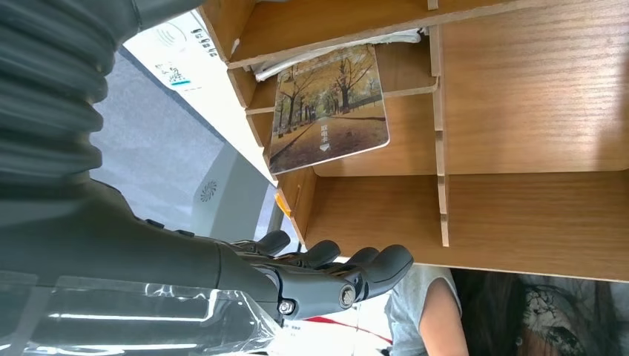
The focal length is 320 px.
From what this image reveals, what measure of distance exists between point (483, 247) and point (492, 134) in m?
0.06

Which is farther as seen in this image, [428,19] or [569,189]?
[569,189]

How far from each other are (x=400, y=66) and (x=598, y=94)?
0.329 ft

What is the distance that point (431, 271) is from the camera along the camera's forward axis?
431 mm

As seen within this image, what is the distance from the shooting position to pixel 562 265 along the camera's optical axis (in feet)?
0.53

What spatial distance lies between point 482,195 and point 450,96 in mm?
65

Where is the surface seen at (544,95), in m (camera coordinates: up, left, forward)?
(0.044, -0.116, 0.158)

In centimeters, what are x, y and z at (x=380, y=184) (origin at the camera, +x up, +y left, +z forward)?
(-0.2, -4.7, 22.4)

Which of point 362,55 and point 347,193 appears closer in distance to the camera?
point 362,55

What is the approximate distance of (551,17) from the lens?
5.38 inches

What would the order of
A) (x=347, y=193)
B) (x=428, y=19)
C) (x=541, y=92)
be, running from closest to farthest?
(x=428, y=19) → (x=541, y=92) → (x=347, y=193)

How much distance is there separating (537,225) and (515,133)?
52mm

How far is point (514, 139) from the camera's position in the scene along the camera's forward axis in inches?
7.03

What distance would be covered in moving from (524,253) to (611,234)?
0.04 m

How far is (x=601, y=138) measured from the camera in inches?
6.44

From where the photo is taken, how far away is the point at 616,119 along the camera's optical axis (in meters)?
0.16

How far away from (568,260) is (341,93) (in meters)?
0.14

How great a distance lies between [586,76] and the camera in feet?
0.48

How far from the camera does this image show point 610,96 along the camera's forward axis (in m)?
0.15

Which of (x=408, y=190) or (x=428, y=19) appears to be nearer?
(x=428, y=19)

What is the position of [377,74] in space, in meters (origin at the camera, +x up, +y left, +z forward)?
(0.047, -0.028, 0.139)

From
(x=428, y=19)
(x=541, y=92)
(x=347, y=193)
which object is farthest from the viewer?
(x=347, y=193)

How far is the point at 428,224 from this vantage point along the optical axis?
197 mm
